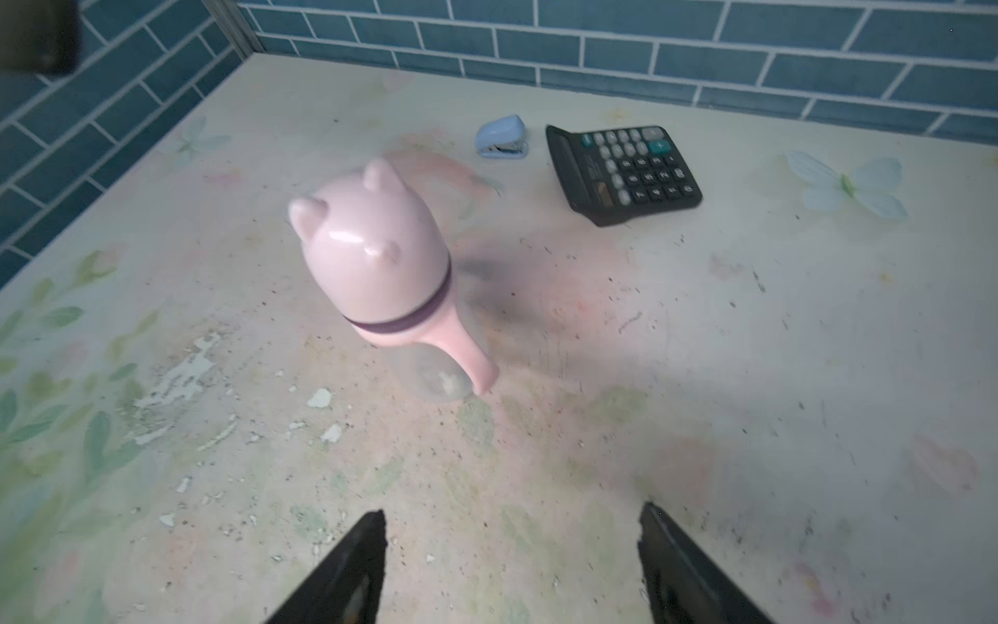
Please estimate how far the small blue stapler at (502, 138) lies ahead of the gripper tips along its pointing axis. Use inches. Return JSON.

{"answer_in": 15.7}

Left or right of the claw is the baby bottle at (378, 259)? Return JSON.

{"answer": "left"}

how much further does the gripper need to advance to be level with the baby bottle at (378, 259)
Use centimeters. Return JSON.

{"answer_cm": 9.1}

